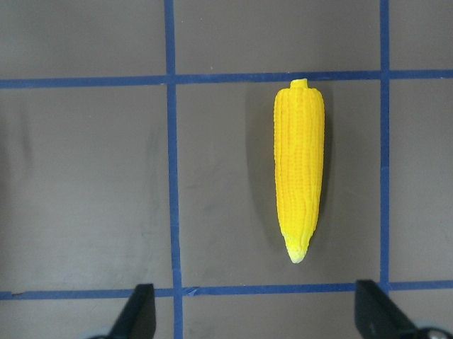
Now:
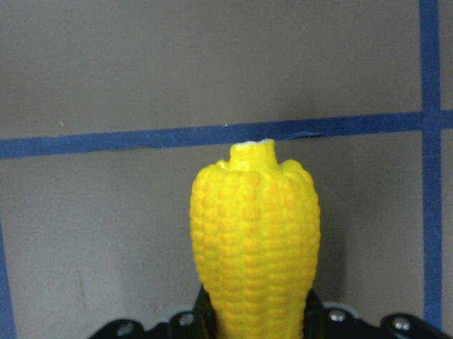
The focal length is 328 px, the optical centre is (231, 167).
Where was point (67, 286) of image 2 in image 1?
[206, 148]
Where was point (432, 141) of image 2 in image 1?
[385, 85]
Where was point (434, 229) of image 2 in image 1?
[386, 128]
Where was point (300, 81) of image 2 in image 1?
[324, 53]
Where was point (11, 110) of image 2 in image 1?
[187, 60]
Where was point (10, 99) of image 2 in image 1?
[187, 55]
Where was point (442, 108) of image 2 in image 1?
[389, 69]
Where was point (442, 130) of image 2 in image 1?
[390, 80]
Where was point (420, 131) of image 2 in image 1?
[380, 80]
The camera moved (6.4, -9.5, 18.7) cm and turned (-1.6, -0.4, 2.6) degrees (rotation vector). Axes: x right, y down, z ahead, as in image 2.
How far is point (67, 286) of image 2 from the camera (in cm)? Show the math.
Match in image 1: (206, 148)
Lens distortion: small
Corrected for the turn = (206, 148) rotated by (1.6, 0.4, -2.6) degrees = (207, 140)
Shift in y = 140 - 286 = -146 px
Pixels from centre = 140 - 167 = -27 px
Depth = (focal length * move down - pixels from centre * move ahead) / shift = (328 * (-9.5) - (-27) * 18.7) / (-146) = (-3116 - (-504.9)) / (-146) = -2611.1 / (-146) = 17.9 cm
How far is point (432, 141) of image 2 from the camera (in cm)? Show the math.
Match in image 1: (385, 85)
Lens distortion: small
Corrected for the turn = (385, 85) rotated by (1.6, 0.4, -2.6) degrees = (385, 68)
Shift in y = 68 - 141 = -73 px
Pixels from centre = 68 - 167 = -99 px
Depth = (focal length * move down - pixels from centre * move ahead) / shift = (328 * (-9.5) - (-99) * 18.7) / (-73) = (-3116 - (-1851.3)) / (-73) = -1264.7 / (-73) = 17.3 cm
